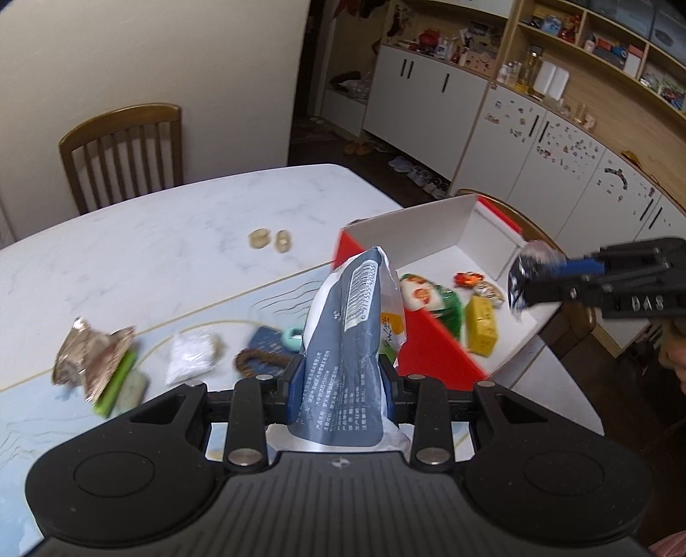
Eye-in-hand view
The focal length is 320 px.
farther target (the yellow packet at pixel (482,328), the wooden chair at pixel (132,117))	The wooden chair.
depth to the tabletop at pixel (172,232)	44.6 cm.
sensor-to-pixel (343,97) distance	258.5 cm.
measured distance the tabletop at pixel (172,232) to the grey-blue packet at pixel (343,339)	42.5 cm.
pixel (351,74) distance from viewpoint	259.0 cm.
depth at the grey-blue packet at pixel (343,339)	12.8 cm.
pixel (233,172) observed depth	131.0 cm.
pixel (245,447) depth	6.2 cm.
